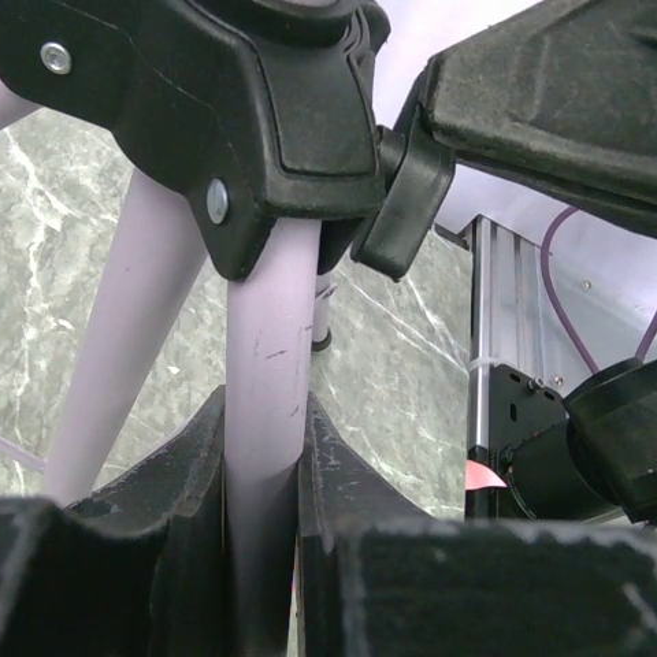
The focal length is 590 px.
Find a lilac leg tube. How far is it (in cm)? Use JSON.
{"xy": [273, 297], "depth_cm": 8.4}
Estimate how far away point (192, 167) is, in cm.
8.3
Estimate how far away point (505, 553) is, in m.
0.033
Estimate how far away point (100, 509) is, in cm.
7.5
